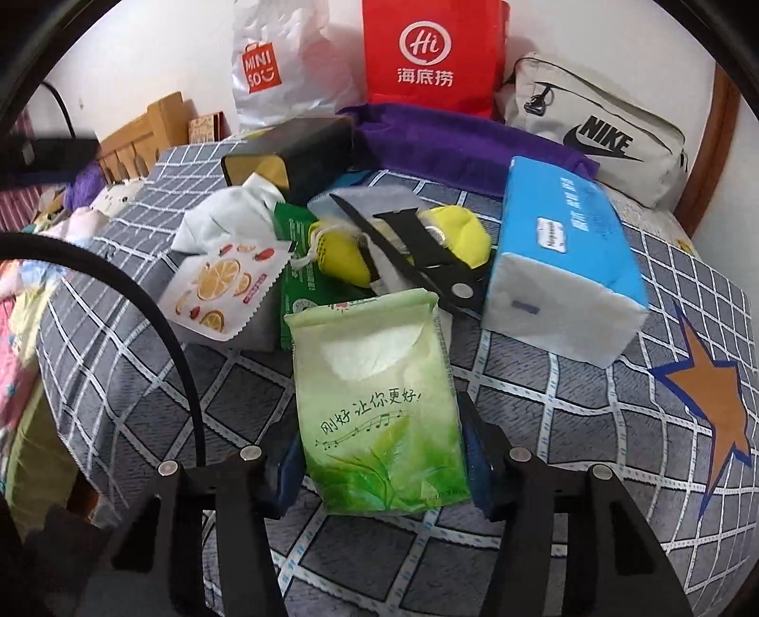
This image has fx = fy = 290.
Q1. Of the green tissue pack at (x=379, y=403) and the blue tissue pack at (x=564, y=256), which sits deeper in the scene?
A1. The blue tissue pack

Q2. Of the checked bedspread at (x=545, y=426) and the grey Nike pouch at (x=598, y=132), which sits deeper in the scene?
A2. The grey Nike pouch

Q3. Tell me if the green tissue pack at (x=379, y=403) is wider than 4in. (Y/N)
A3. N

